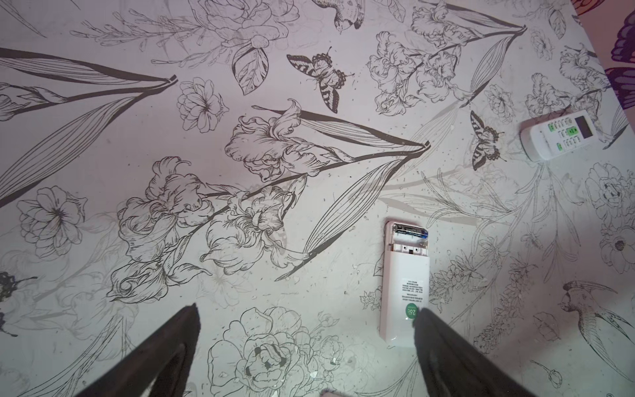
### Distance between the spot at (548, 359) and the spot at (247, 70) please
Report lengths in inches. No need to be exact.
~21 in

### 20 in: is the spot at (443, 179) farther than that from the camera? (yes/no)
no

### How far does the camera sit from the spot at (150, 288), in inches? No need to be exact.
~9 in

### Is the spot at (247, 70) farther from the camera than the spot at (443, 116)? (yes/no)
no

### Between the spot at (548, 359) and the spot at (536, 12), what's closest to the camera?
the spot at (548, 359)

